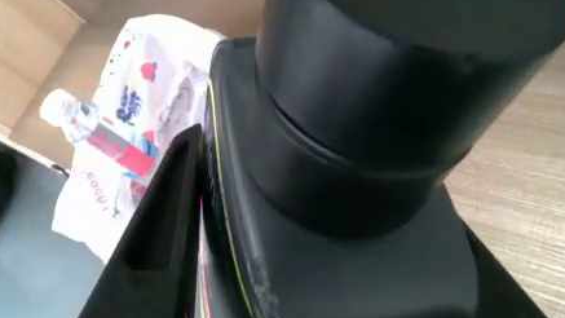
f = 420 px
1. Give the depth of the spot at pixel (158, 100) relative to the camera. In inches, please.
25.7 in, roughly.
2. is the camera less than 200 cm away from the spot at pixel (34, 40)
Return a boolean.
true
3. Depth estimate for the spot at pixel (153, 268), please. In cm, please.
About 7.6 cm from the camera.
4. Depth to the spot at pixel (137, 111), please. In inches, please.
Estimated at 25.0 in.
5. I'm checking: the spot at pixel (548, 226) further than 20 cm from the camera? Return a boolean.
true
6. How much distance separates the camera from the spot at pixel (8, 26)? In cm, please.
I'd estimate 85.9 cm.
